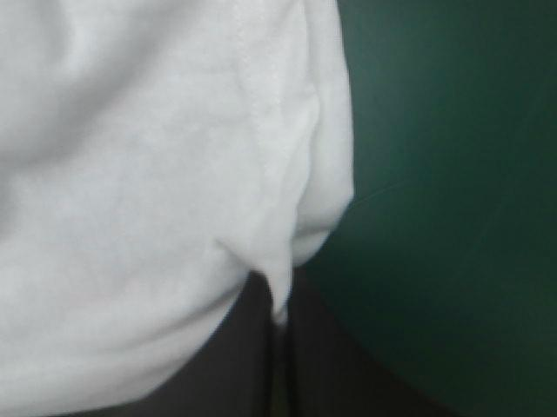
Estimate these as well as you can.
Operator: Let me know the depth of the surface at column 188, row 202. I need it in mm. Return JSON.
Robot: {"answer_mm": 104}
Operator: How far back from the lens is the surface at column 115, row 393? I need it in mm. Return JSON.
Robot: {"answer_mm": 111}
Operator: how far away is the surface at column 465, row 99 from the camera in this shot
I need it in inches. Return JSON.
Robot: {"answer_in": 4.2}
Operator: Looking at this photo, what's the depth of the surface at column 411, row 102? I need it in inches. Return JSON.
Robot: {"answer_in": 4.2}
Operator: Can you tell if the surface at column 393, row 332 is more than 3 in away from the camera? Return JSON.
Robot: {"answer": true}
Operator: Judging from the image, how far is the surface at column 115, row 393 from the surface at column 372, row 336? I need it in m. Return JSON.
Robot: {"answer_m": 0.068}
